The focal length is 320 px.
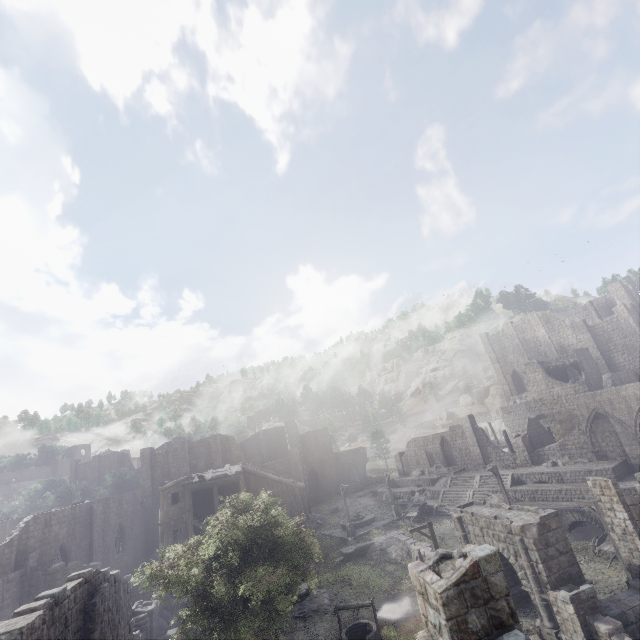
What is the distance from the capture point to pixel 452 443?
4262 centimetres

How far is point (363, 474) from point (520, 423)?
26.7m

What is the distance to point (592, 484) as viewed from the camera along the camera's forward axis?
1642 cm

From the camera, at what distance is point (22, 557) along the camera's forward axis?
23.6 metres

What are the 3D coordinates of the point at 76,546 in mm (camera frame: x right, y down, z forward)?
(-21996, 20460, 28906)

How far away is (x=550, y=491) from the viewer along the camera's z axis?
28.0 meters

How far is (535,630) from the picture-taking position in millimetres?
15000

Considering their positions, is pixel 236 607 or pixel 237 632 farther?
pixel 236 607

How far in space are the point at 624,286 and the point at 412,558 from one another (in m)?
49.7

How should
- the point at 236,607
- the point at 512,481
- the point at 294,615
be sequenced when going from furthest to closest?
the point at 512,481 > the point at 294,615 > the point at 236,607

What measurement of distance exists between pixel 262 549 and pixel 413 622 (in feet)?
36.2

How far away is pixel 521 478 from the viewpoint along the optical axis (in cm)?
3194

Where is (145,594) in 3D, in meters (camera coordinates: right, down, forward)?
(-13.30, 20.92, 24.39)

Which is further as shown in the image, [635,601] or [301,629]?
[301,629]

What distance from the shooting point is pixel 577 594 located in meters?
13.3

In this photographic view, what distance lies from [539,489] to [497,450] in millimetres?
8883

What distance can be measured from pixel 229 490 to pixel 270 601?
63.2ft

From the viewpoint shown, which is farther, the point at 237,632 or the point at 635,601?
the point at 635,601

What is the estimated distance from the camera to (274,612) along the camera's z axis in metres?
11.8

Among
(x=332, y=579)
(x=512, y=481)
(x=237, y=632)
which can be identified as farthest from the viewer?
(x=512, y=481)

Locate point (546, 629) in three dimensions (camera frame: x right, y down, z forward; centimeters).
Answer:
(1019, 1393, 1440)

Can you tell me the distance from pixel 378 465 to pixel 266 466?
109 ft

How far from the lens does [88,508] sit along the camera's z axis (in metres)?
31.2
